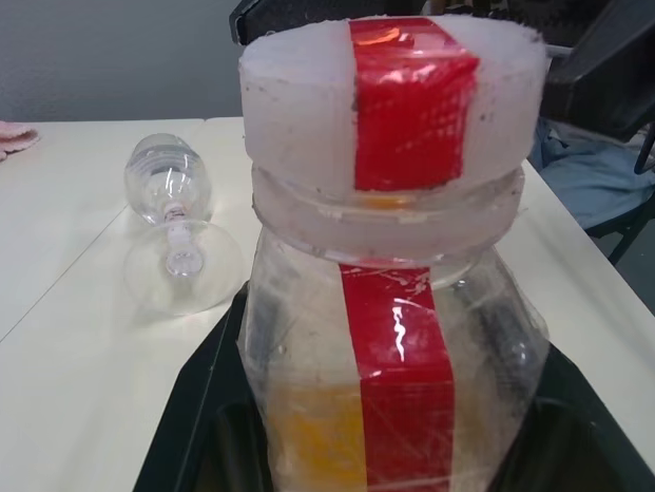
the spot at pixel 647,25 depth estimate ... 2.5 inches
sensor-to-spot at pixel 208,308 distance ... 11.0 inches
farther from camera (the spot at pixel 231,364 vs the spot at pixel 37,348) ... the spot at pixel 37,348
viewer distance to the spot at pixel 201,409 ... 2.3 inches
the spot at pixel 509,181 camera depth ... 2.4 inches
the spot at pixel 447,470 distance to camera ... 2.3 inches
